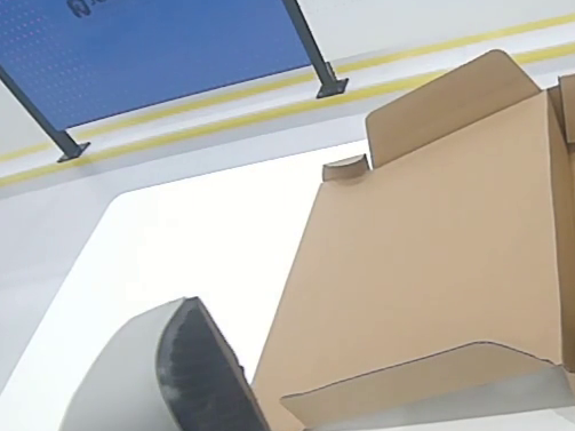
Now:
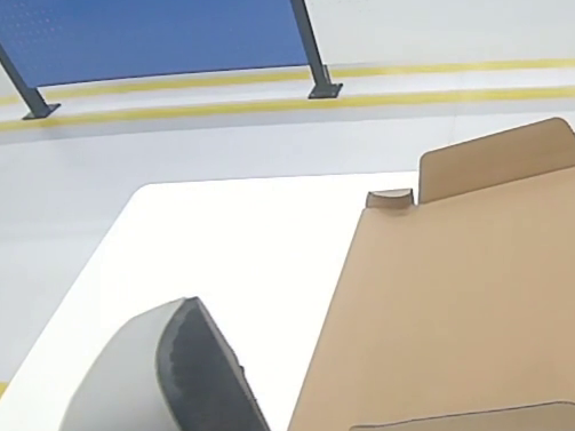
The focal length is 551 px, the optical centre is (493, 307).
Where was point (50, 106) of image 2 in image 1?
[81, 146]
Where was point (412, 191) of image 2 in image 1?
[365, 156]
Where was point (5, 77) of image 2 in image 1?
[35, 124]
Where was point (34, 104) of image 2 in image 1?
[66, 146]
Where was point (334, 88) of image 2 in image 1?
[340, 84]
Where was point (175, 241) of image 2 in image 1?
[146, 243]
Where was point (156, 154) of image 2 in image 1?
[180, 175]
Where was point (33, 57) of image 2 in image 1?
[57, 101]
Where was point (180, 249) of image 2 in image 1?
[150, 250]
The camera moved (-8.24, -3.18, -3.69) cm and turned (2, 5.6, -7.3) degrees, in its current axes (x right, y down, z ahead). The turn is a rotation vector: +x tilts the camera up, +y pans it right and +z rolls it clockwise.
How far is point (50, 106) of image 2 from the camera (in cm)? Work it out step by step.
Same point in image 1: (81, 146)
Lens distortion: too large to triangulate
Depth by eye ≈ 267.2 cm
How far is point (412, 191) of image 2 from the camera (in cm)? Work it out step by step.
Same point in image 1: (365, 156)
Lens distortion: small
Corrected for the turn = (365, 156) rotated by (-2, -5.6, 7.3) degrees = (328, 154)
Disparity in x = 328 − 412 = -84 px
Pixels from centre = 328 − 493 = -165 px
Depth = (focal length × move right − pixels from centre × move ahead) ÷ disparity = (551 × (-8.24) − (-165) × (-3.69)) ÷ (-84) = (-4540.24 − 608.85) ÷ (-84) = -5149.09 ÷ (-84) = 61.3 cm
